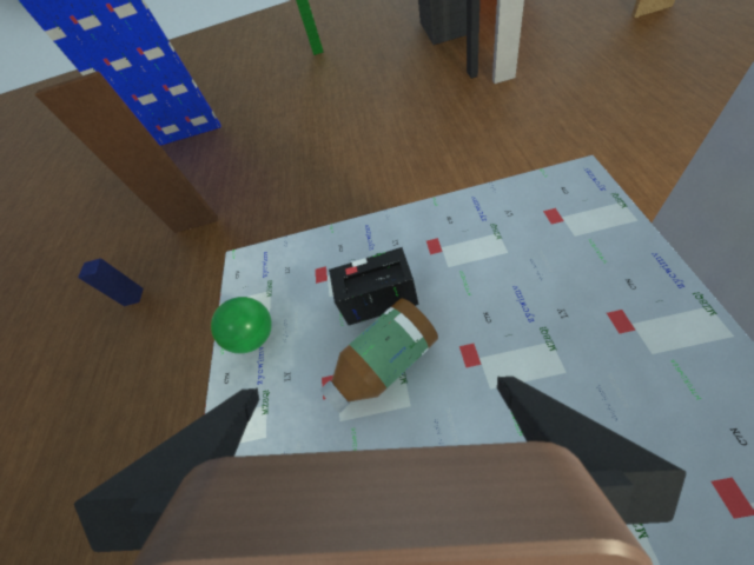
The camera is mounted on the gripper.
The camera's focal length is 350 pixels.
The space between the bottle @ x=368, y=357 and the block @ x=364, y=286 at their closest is 0.3 in.
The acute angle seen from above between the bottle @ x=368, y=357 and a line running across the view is 41°.
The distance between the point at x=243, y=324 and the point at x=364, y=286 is 5.4 in.
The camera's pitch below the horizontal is 54°.
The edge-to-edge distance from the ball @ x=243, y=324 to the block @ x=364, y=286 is 3.3 in.
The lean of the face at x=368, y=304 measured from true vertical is 0°.
